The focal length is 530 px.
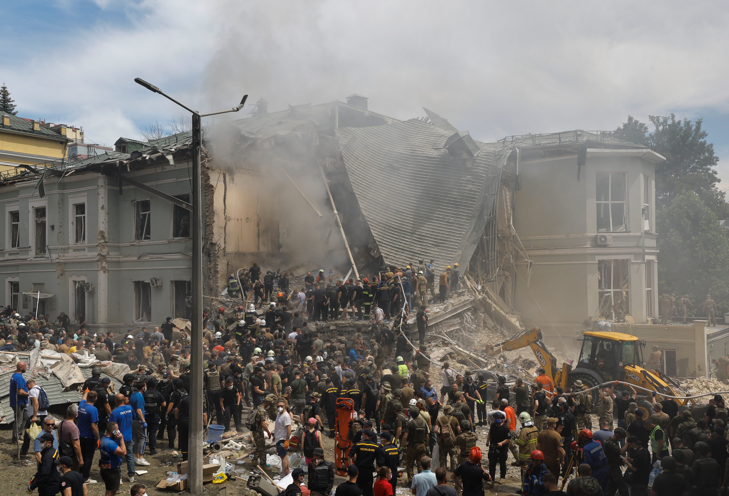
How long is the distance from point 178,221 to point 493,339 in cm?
1371

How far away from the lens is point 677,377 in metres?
19.8

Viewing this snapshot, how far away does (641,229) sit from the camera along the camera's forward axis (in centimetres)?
2252

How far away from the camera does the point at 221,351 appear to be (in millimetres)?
14500

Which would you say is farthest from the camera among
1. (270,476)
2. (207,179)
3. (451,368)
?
(207,179)

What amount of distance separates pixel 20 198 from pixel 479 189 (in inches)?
908

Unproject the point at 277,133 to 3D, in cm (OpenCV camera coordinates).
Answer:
(-367, -482, 2242)

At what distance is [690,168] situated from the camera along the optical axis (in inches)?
1675

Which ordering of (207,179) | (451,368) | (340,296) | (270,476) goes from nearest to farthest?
(270,476), (451,368), (340,296), (207,179)

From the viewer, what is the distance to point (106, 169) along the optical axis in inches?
930

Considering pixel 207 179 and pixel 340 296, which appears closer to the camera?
pixel 340 296

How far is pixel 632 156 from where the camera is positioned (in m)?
22.1

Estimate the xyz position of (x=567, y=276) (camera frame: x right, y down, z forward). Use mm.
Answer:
(8633, 1197, 22591)

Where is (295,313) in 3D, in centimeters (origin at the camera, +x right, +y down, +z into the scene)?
(-234, 220, 1803)

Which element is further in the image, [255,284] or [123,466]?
[255,284]

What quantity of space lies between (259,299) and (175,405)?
9945 mm

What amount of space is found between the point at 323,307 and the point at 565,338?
11.1 meters

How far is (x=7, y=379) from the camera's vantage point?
1110 cm

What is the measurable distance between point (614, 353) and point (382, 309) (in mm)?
6788

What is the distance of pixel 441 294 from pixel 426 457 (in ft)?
38.6

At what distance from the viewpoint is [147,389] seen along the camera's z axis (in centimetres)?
987

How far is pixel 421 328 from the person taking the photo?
51.8 feet

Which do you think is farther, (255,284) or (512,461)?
(255,284)
